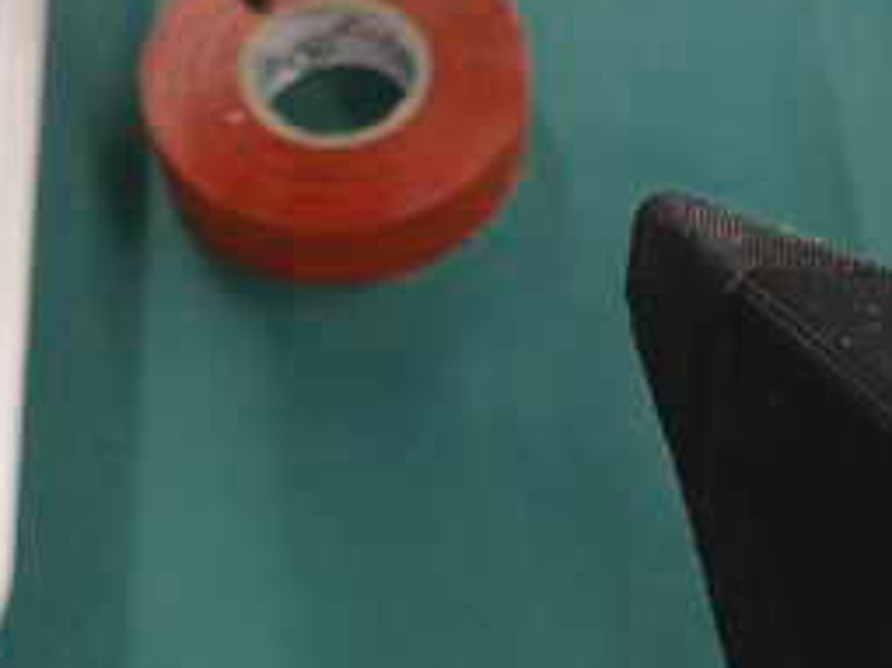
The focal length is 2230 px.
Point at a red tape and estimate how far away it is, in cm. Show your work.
Pixel: (302, 208)
Edge pixels: (145, 104), (526, 104)
Span in the image = 526 - 145 = 381 px
Physical span ~ 7.2 cm
Distance = focal length * physical span / span in the image = 2230 * 7.2 / 381 = 42.1 cm
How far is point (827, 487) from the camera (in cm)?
12.1
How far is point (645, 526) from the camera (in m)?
0.383
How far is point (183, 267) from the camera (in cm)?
42.5
